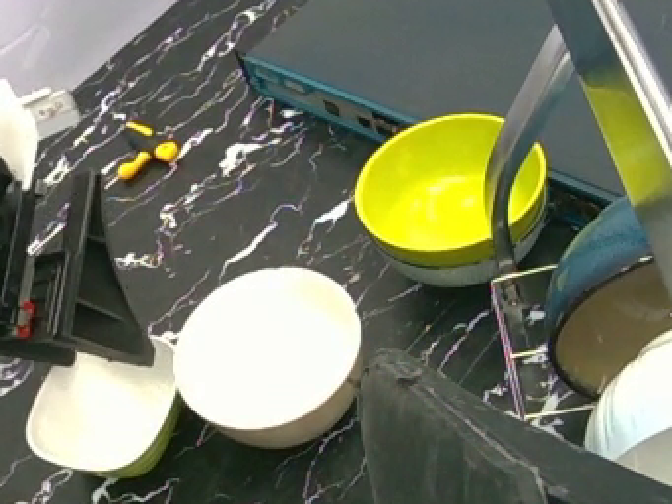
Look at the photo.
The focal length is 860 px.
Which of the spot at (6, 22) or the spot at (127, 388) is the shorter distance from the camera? The spot at (127, 388)
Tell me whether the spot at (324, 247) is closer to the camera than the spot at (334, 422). No
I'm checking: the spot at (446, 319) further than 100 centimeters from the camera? No
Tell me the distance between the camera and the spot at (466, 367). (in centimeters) Around 54.8 centimeters
